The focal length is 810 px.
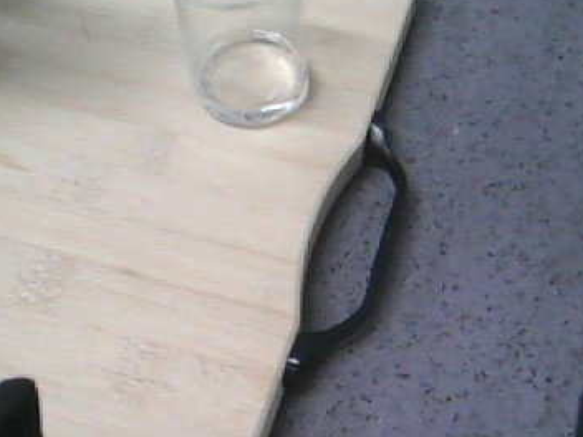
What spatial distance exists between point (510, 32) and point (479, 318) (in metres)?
0.14

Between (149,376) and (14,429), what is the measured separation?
5.80 inches

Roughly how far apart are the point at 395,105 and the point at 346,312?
99mm

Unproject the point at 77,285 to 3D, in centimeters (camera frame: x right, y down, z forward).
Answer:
(-6.9, 2.2, 26.6)

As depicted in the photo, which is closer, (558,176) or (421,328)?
(421,328)

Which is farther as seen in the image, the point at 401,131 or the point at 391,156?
the point at 401,131

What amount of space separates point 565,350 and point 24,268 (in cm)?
18.1

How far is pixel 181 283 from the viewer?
0.870 feet

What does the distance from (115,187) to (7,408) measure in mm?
192

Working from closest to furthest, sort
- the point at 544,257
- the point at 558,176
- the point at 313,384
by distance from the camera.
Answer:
the point at 313,384, the point at 544,257, the point at 558,176

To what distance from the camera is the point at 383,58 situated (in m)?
0.32

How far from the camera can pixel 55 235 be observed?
0.911ft

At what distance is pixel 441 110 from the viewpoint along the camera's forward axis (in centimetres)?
32.9

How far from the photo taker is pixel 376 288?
0.27 meters

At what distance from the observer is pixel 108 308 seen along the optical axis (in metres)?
0.26

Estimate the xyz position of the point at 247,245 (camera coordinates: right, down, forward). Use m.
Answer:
(-0.015, 0.009, 0.273)

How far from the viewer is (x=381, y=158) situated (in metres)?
0.30

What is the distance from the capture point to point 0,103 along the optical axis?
313 millimetres

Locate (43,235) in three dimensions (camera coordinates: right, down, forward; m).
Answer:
(-0.084, 0.006, 0.278)

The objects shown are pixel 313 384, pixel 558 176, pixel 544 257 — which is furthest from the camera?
pixel 558 176

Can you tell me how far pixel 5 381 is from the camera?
11.2cm

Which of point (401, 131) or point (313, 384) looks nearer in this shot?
point (313, 384)

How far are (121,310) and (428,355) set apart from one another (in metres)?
0.10
